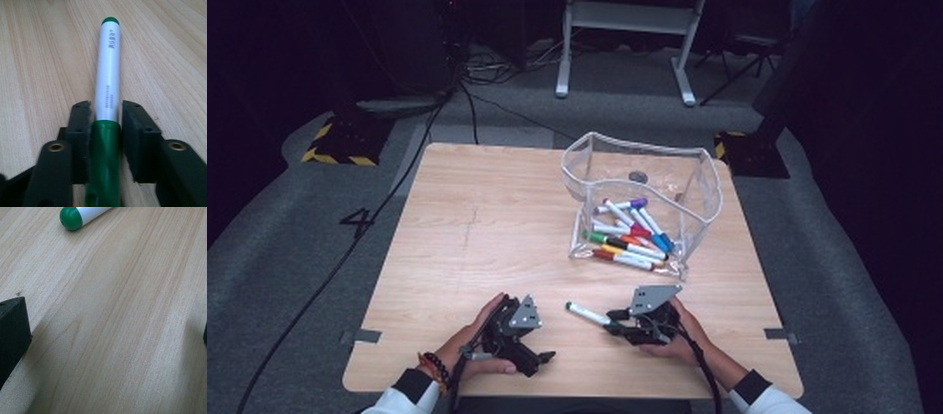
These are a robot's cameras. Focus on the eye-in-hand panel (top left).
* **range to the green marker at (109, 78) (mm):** 99
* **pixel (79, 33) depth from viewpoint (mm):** 153
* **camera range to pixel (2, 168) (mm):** 99
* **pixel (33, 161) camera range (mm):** 102
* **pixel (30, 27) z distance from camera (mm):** 154
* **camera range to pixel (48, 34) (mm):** 150
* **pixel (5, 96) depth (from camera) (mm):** 120
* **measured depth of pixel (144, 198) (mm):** 97
